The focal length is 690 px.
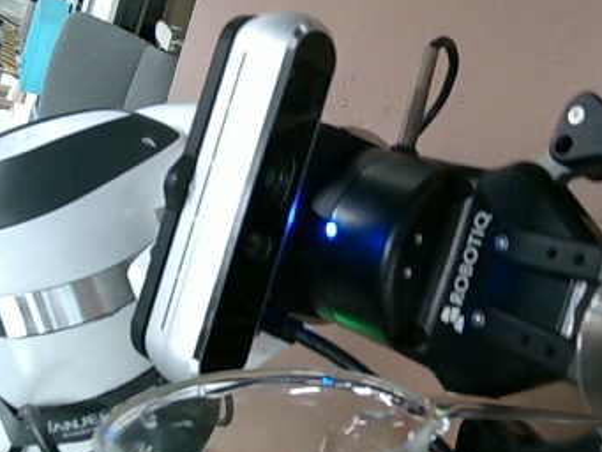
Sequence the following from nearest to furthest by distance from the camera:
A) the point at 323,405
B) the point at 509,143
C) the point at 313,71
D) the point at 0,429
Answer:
the point at 323,405, the point at 313,71, the point at 0,429, the point at 509,143

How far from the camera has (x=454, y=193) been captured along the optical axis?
195 mm

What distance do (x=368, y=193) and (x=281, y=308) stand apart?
0.05m

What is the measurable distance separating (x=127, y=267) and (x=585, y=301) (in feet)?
0.55

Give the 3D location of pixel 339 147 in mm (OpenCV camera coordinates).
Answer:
(13, -26, 225)

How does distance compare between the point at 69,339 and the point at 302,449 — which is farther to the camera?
the point at 69,339

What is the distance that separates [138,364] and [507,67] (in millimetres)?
356

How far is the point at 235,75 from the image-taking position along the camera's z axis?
0.19 m

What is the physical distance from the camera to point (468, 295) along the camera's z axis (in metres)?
0.19

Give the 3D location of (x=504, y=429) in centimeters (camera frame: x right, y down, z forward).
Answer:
(5.5, 5.5, 18.1)

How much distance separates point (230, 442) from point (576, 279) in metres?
0.09

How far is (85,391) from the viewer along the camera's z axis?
0.879 feet

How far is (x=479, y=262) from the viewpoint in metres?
0.19

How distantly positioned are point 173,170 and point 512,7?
39.0 centimetres

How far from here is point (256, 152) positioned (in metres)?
0.18

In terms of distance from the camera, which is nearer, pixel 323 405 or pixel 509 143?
pixel 323 405

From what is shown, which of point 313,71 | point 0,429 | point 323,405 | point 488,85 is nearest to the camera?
point 323,405

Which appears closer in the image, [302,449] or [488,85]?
[302,449]

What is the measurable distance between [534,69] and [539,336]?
1.145 ft

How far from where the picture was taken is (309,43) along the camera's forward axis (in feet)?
0.57

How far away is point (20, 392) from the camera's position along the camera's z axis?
0.27 m

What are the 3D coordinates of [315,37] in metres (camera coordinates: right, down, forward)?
(0.004, -0.048, 0.175)

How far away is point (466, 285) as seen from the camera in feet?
0.62
